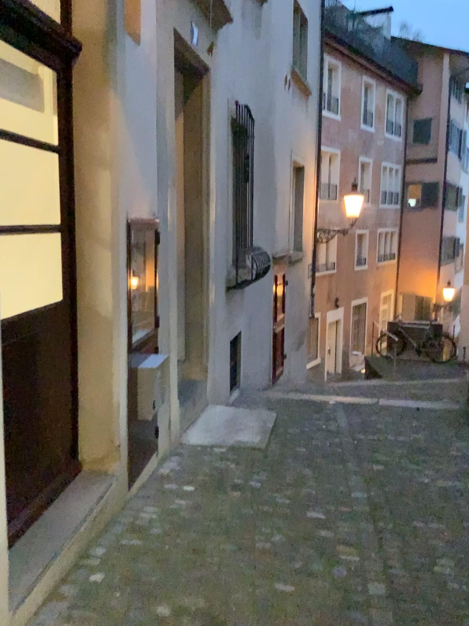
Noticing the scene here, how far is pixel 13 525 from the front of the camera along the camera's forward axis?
2.47 m

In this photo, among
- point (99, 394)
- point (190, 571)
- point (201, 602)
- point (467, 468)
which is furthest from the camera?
point (467, 468)

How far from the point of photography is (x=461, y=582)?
8.60ft

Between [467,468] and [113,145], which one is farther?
[467,468]

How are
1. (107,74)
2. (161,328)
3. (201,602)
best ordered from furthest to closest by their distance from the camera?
(161,328) → (107,74) → (201,602)

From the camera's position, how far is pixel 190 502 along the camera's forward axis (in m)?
3.36

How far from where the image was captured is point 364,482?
12.4ft

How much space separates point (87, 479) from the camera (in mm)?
3055

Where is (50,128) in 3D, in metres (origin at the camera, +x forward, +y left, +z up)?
(3.10, 0.94, 0.94)

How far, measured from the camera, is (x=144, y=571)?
2.54 m

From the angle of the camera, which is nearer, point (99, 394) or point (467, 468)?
point (99, 394)

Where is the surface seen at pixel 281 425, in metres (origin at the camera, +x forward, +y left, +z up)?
(4.94, -0.38, -0.91)

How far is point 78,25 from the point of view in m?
2.83

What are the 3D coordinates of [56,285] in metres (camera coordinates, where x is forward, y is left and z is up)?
(3.13, 0.92, 0.14)

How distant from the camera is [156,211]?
3.73 metres

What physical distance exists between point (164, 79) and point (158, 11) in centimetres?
39

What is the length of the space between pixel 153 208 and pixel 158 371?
1003mm

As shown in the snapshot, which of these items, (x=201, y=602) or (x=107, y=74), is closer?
(x=201, y=602)

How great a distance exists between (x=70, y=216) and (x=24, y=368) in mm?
832

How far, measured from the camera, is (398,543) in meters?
2.95

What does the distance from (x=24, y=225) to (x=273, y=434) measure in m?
2.52

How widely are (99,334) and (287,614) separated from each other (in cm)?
153

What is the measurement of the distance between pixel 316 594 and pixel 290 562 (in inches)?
10.7
